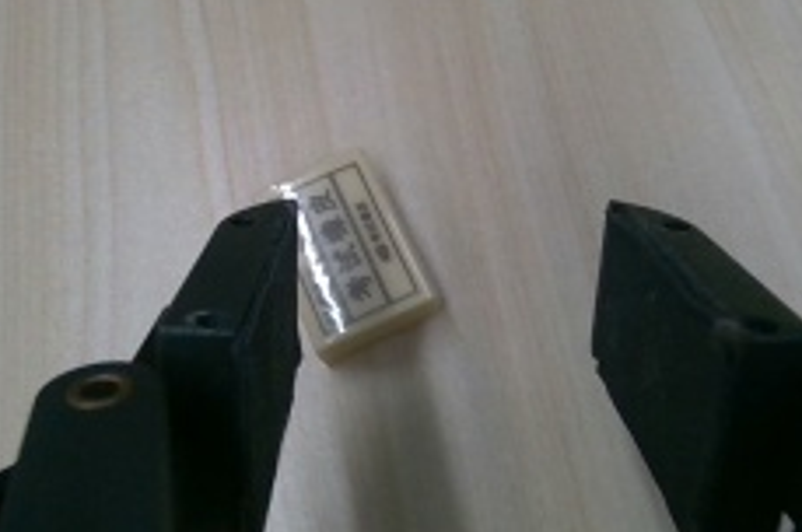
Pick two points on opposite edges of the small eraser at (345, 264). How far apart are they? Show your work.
Real size ≈ 3.2 cm
Opposite edges: (303, 175), (380, 336)
Size in pixels = √((380 - 303)² + (336 - 175)²) = 178 px
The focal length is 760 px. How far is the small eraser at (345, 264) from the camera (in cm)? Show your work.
Depth = focal length · real size / size in pixels = 760 · 3.2 / 178 = 13.7 cm
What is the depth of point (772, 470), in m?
0.072
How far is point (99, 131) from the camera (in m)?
0.162
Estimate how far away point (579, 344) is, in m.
0.136
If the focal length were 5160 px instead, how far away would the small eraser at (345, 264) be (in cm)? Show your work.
Depth = focal length · real size / size in pixels = 5160 · 3.2 / 178 = 92.8 cm
